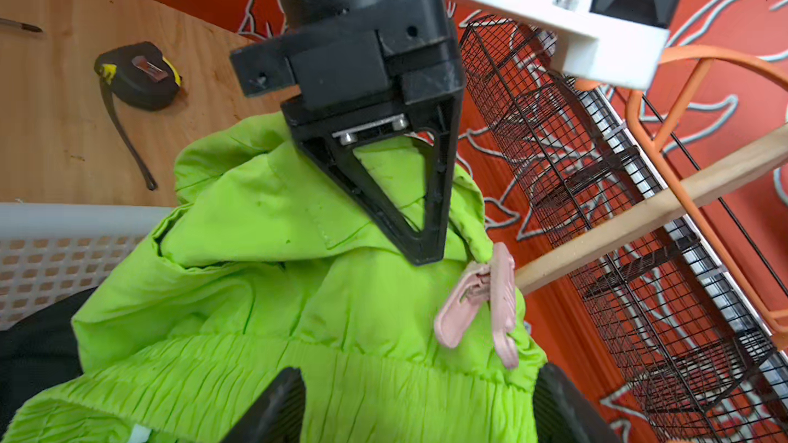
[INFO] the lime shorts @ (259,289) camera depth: 20.5 centimeters
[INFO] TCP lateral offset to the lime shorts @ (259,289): Left by 9.1 centimeters
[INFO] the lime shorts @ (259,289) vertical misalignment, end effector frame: Down by 5.6 centimeters
